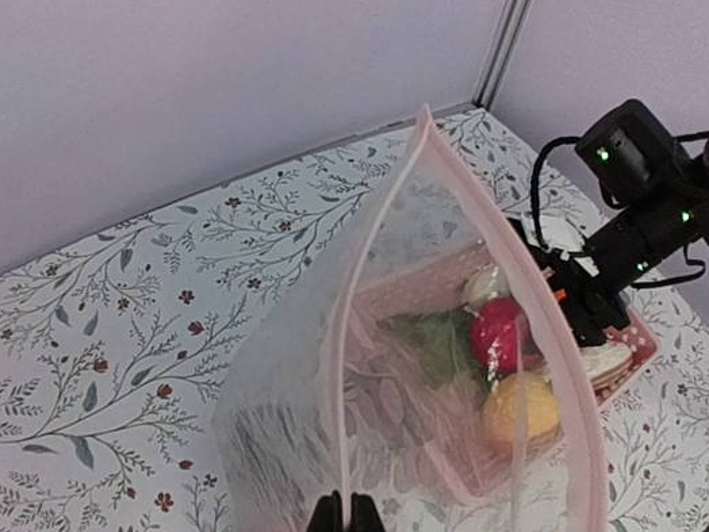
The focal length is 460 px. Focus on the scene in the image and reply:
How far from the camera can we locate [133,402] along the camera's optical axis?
1.267 ft

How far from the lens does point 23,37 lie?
30.1 centimetres

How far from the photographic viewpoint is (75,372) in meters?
0.39

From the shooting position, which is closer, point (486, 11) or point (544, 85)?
point (486, 11)

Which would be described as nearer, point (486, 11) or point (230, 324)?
point (230, 324)

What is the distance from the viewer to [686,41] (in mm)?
483

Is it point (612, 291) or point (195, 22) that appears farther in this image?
point (195, 22)

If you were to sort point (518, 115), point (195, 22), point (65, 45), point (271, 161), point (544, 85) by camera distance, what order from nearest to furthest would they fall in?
point (65, 45) → point (195, 22) → point (271, 161) → point (544, 85) → point (518, 115)

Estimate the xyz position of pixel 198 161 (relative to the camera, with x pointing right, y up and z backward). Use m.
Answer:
(-0.195, 0.131, -0.545)

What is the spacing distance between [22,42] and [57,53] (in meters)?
0.04

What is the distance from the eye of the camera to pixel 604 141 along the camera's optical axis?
0.31 metres

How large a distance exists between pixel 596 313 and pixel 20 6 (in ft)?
1.82

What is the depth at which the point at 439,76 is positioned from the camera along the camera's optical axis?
716 mm

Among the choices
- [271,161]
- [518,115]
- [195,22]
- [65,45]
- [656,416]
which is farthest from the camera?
[518,115]

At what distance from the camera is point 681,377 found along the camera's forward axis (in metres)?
0.50

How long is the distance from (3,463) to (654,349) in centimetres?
66.7

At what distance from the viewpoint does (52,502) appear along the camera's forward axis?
0.31m

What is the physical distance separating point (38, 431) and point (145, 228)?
0.872ft

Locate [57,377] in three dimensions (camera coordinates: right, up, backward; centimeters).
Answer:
(-29.6, -10.9, -38.5)

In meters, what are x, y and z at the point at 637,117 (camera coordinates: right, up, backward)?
(0.213, 0.113, -0.290)

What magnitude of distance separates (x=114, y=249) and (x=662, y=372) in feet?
2.28

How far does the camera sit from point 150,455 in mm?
360

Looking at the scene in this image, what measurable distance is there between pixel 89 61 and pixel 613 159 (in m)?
0.47
